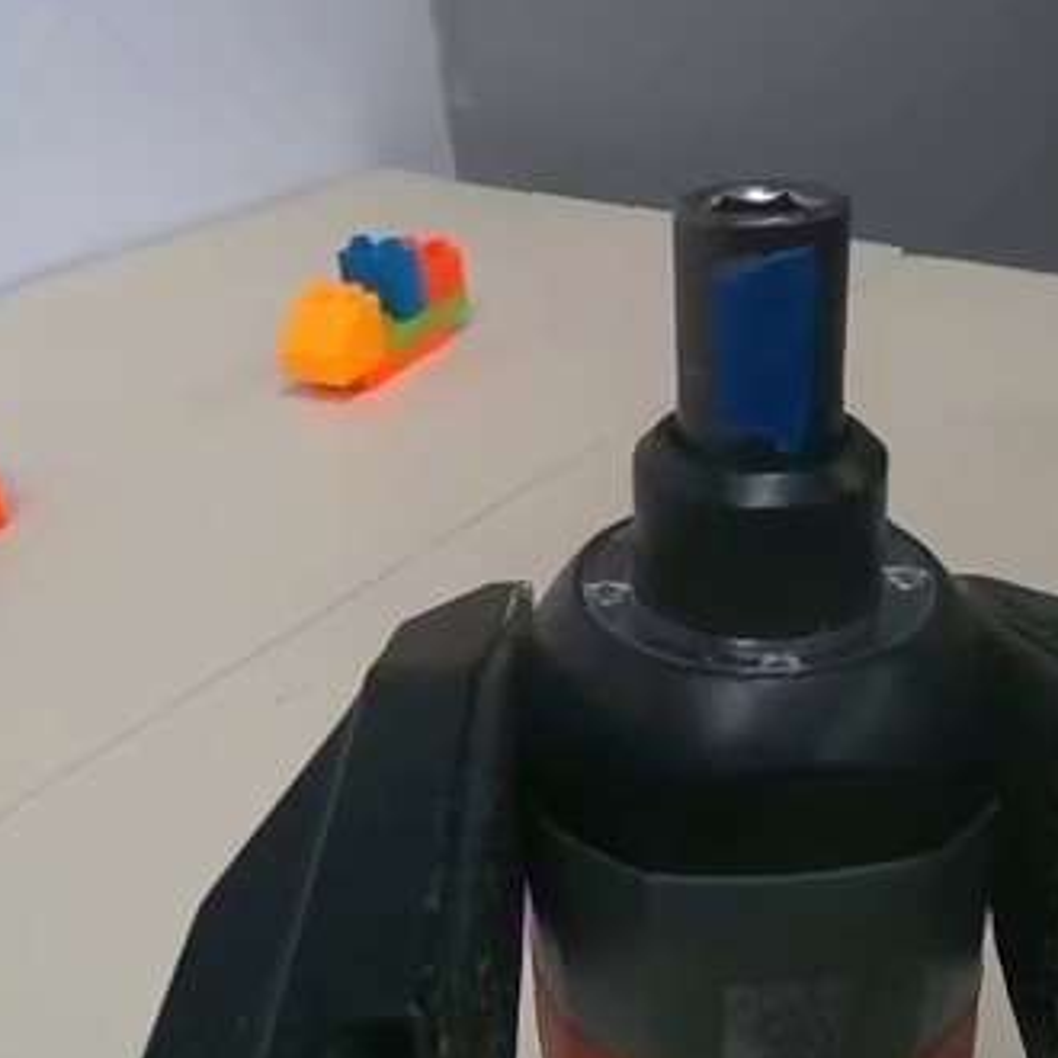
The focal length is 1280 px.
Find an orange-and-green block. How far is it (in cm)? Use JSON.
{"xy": [354, 328], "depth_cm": 49.9}
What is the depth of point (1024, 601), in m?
0.088
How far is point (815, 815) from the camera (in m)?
0.075
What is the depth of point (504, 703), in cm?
8.0
